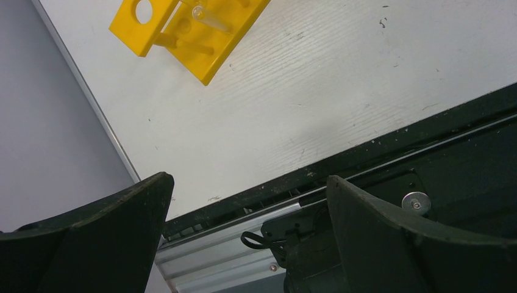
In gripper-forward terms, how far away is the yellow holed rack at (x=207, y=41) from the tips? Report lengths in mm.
Roughly 206 mm.

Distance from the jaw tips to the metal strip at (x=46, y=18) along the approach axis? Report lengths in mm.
Approximately 304 mm.

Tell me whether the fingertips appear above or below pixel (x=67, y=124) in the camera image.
In the camera image, the fingertips are below pixel (x=67, y=124).

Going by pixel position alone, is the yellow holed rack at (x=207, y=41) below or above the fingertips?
In the picture, the yellow holed rack at (x=207, y=41) is above the fingertips.

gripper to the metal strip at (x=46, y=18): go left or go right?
I'm going with left.

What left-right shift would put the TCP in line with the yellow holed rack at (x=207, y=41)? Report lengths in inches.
Roughly 2.1 in left.

